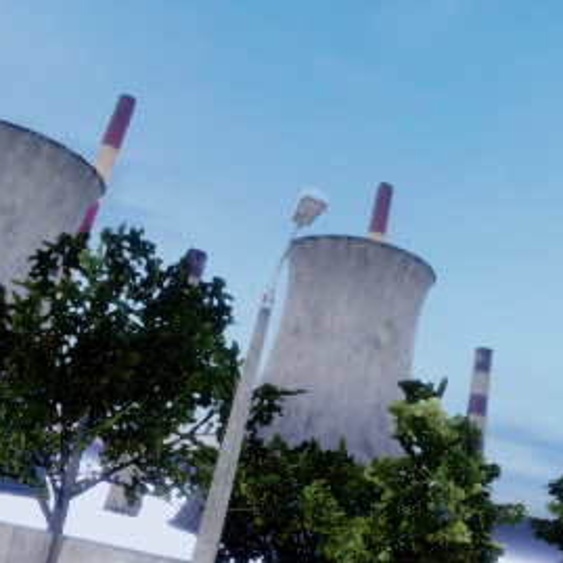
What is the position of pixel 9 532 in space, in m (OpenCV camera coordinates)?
(-4.87, 4.51, 12.75)

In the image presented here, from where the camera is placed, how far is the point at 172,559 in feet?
43.4

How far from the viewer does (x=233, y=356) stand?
16603mm

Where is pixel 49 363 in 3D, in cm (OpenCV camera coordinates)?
(-496, 173, 1489)

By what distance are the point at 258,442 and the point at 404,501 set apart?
499 cm

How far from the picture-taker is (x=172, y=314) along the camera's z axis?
654 inches

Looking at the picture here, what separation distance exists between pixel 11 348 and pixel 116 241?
513cm

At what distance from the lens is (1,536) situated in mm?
12708

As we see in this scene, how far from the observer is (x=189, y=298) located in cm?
1834

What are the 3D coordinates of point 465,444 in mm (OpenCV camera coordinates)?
(5008, 4373, 18157)

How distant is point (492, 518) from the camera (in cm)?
1579

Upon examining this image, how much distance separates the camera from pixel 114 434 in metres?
16.4

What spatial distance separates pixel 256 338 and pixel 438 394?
6.84m

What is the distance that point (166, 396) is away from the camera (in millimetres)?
18777

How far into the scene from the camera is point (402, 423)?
1863 centimetres
